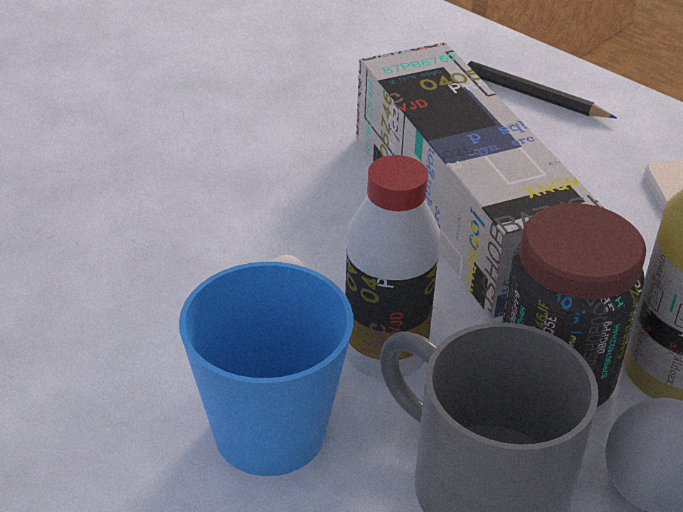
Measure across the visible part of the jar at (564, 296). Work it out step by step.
Real span ≈ 6.5 cm
Edge pixels: (509, 282), (634, 316)
Apparent span = sqrt((634 - 509)^2 + (316 - 282)^2) = 130 px
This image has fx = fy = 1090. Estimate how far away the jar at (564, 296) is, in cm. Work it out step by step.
Distance = focal length * real span / apparent span = 1090 * 6.5 / 130 = 54.5 cm
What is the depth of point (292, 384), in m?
0.497
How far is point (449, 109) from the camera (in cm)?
69.7
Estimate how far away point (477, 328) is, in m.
0.531
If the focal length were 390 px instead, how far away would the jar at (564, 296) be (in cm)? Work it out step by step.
Distance = focal length * real span / apparent span = 390 * 6.5 / 130 = 19.5 cm
